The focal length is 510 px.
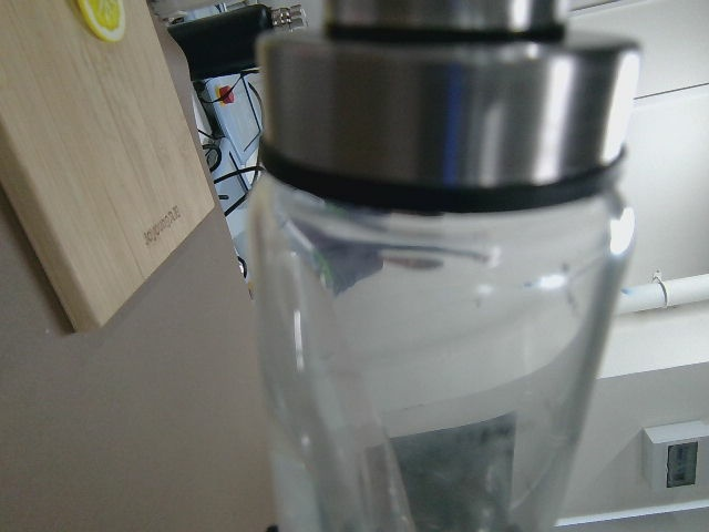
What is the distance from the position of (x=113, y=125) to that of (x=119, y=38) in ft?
0.231

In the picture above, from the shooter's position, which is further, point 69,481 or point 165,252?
point 165,252

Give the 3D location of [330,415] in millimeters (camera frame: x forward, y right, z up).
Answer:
(263, -13, -77)

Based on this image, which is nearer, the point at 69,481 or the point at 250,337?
the point at 69,481

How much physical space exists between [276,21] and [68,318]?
475mm

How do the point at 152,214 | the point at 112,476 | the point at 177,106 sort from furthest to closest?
the point at 177,106 → the point at 152,214 → the point at 112,476

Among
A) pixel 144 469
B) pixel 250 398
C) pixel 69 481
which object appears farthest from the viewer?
pixel 250 398

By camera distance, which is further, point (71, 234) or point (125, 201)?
point (125, 201)

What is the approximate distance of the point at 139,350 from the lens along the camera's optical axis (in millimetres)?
365

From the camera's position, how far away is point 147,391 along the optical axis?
367 mm

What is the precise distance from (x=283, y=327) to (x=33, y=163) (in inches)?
6.34

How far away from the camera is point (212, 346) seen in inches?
19.24

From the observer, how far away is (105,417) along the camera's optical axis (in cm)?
31.6

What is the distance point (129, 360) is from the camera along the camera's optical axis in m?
0.351

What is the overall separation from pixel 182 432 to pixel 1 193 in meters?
0.225

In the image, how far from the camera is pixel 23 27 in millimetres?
281

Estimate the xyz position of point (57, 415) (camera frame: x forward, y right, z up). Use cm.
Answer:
(27.6, -16.2, -8.1)

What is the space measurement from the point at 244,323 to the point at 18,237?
1.072ft

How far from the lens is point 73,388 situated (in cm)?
29.3

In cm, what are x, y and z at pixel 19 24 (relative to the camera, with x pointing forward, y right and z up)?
(27.7, -18.3, 13.1)

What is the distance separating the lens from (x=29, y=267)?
276 millimetres

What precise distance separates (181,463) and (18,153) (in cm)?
25.2

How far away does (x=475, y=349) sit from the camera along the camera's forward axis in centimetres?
31.8
